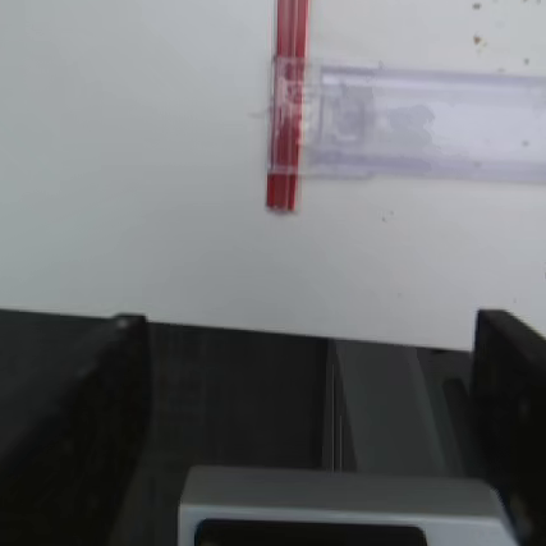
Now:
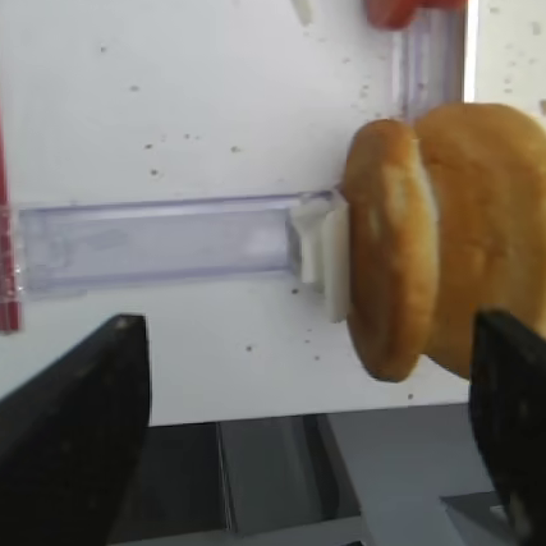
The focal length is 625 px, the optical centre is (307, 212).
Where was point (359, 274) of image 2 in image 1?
out of view
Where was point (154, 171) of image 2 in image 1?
[477, 39]
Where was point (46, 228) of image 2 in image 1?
[344, 93]
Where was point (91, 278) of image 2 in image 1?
[383, 160]
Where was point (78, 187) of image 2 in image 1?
[389, 48]
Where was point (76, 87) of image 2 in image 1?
out of view
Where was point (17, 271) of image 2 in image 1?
[303, 140]
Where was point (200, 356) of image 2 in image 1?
[488, 271]
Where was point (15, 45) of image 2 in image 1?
out of view
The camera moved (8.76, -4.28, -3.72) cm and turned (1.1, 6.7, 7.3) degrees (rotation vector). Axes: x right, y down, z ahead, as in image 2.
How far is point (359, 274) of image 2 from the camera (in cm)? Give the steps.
Match in image 1: out of view, so can't triangulate
Depth ~ 20.9 cm
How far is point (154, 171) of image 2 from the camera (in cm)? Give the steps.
Match in image 1: (477, 39)
Lens distortion: small
Corrected for the turn = (477, 39) rotated by (-1.1, -6.7, -7.3) degrees = (378, 40)
Parallax in x = 378 - 154 = 224 px
Pixels from centre = 378 - 307 = 71 px
Depth = (focal length * move right - pixels from centre * move ahead) / parallax = (625 * 8.76 - 71 * (-3.72)) / 224 = (5475 - (-264.12)) / 224 = 5739.12 / 224 = 25.6 cm
